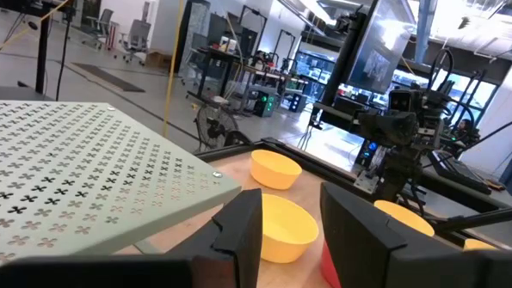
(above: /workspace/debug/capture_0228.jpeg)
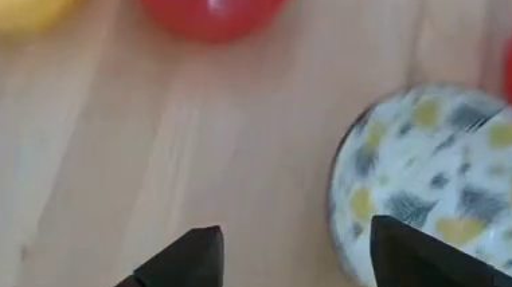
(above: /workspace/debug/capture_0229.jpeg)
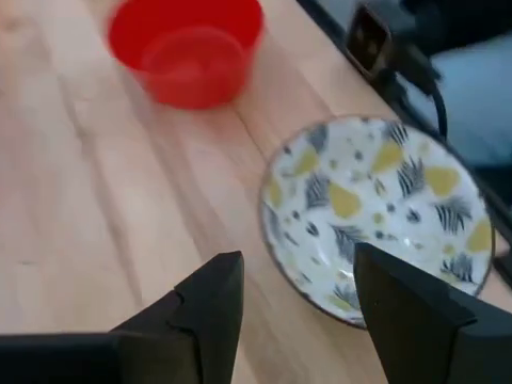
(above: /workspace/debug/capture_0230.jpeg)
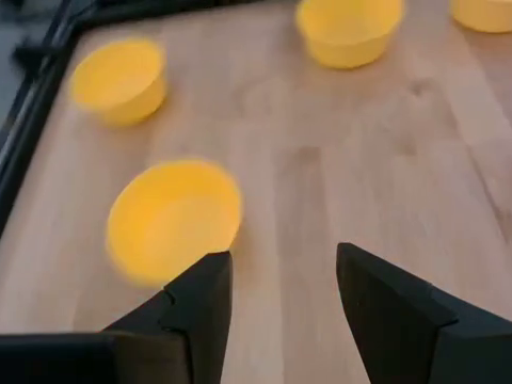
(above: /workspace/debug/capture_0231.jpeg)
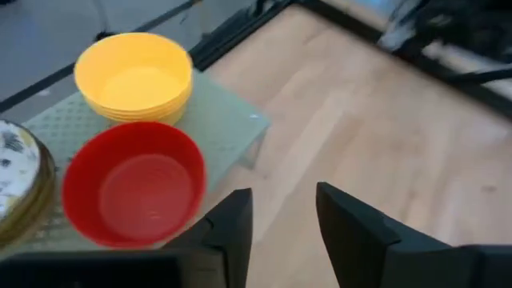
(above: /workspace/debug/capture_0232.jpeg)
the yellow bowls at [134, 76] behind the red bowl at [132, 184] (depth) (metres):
0.07
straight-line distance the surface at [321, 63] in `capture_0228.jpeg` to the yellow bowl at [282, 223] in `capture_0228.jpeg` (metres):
4.32
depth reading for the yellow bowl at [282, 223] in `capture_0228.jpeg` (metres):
0.44
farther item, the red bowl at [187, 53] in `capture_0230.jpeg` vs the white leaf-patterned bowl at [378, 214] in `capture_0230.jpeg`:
red bowl
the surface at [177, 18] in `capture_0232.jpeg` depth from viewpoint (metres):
1.96
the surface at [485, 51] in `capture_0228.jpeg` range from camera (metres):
3.77
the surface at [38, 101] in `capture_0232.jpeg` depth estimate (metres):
1.50
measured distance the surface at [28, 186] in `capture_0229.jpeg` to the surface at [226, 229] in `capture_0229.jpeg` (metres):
0.11
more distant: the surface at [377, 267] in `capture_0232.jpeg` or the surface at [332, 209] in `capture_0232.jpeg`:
surface at [332, 209] in `capture_0232.jpeg`
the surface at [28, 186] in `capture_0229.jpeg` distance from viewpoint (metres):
0.24
